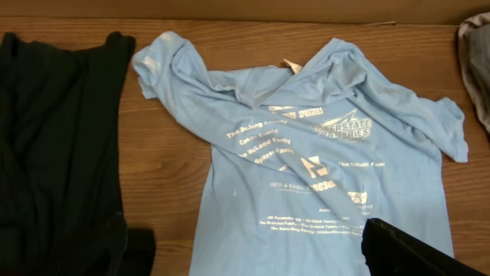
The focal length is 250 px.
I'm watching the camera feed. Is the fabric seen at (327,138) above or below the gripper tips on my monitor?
Above

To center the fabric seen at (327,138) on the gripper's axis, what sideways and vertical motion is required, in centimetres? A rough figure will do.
14 to the right, then 12 down

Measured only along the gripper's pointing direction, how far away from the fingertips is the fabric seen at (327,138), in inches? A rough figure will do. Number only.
13

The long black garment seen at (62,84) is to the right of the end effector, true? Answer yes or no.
No

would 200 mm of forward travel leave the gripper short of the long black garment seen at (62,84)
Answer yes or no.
Yes

